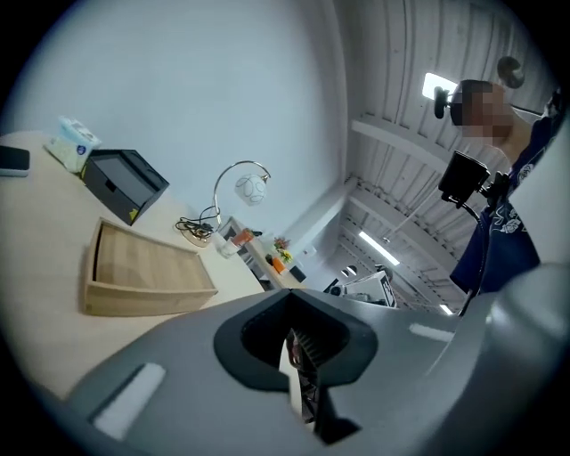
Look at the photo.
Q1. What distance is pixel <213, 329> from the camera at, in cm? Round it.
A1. ~5 centimetres.

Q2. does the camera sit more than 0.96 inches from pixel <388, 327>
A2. Yes.

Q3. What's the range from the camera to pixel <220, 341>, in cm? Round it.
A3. ~4 centimetres.

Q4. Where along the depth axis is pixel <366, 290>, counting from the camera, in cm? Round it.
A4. ~20 centimetres.

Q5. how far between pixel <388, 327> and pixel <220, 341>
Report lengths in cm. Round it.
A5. ~8 centimetres.

